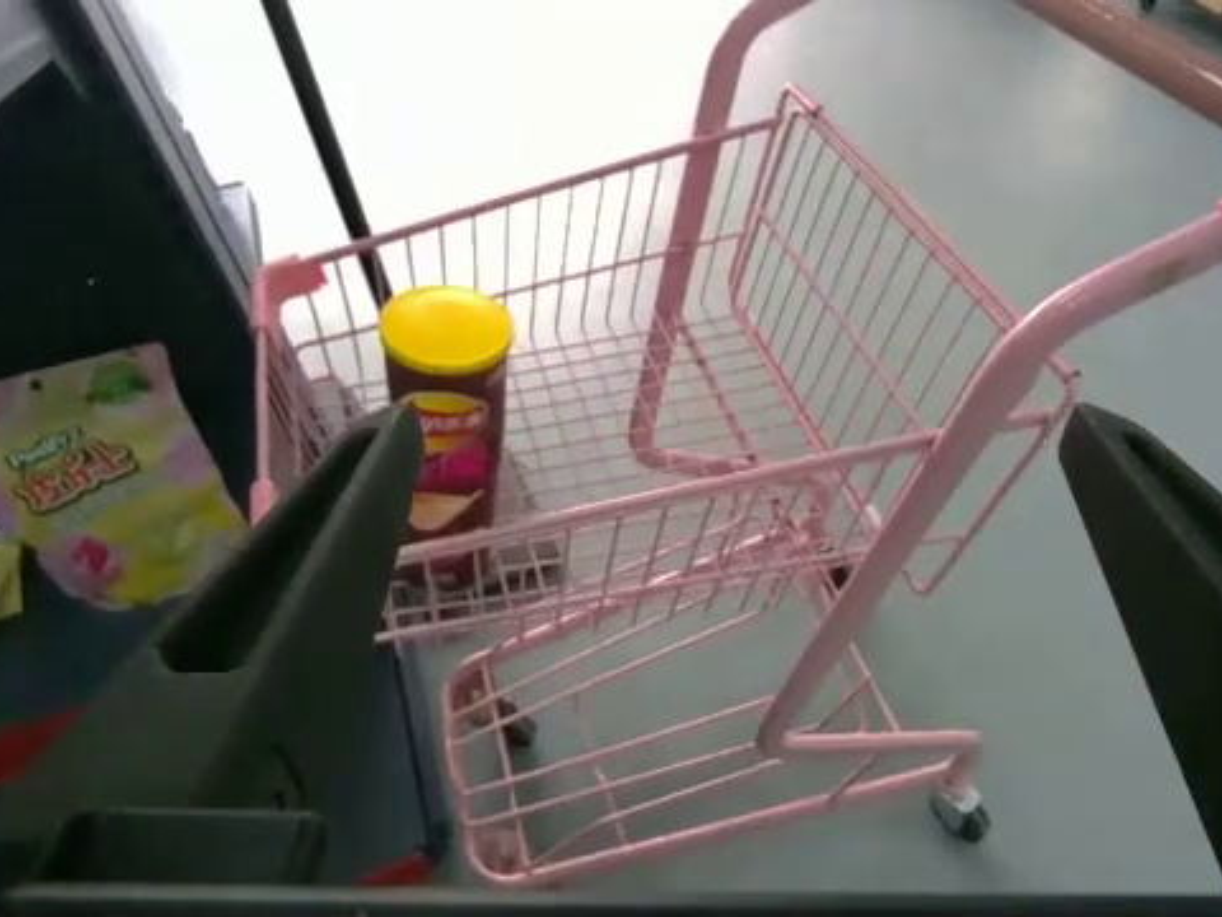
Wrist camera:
sensor-to-yellow lid at pixel (449,327) distance (centimeters) = 45
the yellow lid at pixel (449,327) breadth (centimeters) = 7
